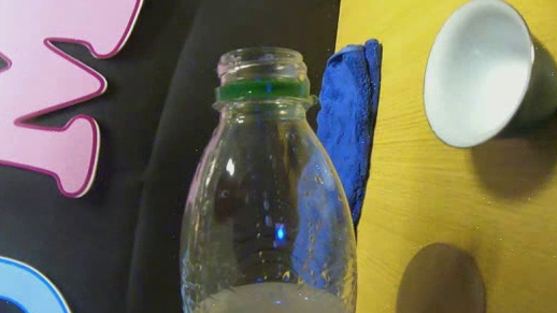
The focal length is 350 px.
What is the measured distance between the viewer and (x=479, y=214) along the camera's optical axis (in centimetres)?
18.7

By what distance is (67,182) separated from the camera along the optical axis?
1.279 feet

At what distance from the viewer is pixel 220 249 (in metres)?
0.095

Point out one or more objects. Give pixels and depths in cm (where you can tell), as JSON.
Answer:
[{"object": "coaster", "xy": [441, 308], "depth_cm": 19.1}, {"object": "teacup", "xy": [489, 71]}]

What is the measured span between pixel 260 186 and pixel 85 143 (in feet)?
1.295

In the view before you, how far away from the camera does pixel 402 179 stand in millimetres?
292

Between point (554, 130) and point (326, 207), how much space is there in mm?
141

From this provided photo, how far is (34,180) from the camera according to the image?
37.8cm

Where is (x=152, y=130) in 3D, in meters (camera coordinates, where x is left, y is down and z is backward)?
(0.169, -0.042, -0.440)

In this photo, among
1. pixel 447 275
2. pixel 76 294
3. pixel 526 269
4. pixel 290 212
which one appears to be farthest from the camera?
pixel 76 294

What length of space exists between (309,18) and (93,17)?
0.331 m

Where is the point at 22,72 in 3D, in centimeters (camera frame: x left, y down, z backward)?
(35.8, -14.8, -37.6)

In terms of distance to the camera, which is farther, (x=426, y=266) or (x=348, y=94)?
(x=348, y=94)

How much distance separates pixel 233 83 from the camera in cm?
10.3

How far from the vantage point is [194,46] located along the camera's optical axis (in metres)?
0.471

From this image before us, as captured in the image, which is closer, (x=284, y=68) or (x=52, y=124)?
(x=284, y=68)

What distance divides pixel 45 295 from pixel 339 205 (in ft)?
1.534

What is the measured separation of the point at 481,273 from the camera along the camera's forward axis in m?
0.168
